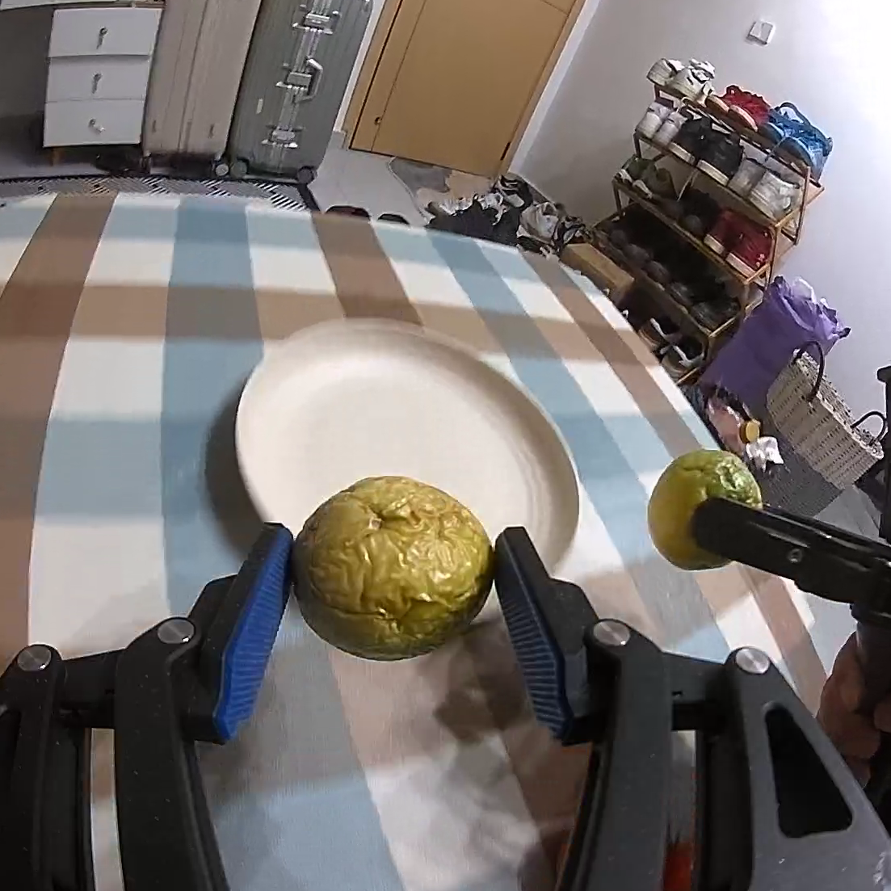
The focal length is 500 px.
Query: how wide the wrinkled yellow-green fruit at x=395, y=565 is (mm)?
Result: I'd estimate 48 mm.
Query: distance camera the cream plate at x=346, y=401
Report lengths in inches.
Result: Around 11.7 in.
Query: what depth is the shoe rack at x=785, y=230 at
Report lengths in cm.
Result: I'd say 117.8 cm.
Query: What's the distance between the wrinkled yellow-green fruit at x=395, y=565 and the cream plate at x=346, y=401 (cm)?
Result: Close to 19.9 cm.
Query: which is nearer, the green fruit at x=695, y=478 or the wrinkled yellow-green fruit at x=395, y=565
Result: Should be the wrinkled yellow-green fruit.
